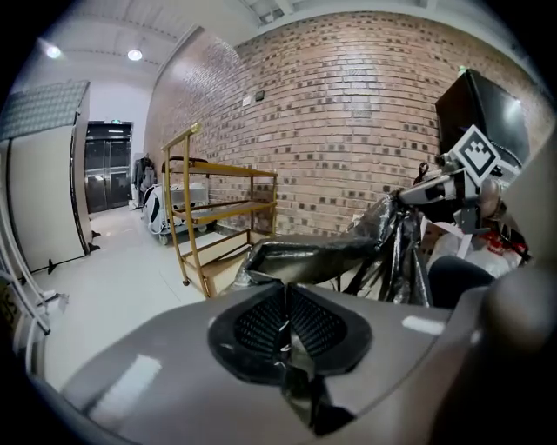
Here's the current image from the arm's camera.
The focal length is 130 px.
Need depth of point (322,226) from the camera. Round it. 92 cm
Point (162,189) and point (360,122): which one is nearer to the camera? point (360,122)
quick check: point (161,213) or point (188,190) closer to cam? point (188,190)
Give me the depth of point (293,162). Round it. 91 cm
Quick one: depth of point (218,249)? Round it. 88 cm
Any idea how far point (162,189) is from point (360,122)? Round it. 159 cm
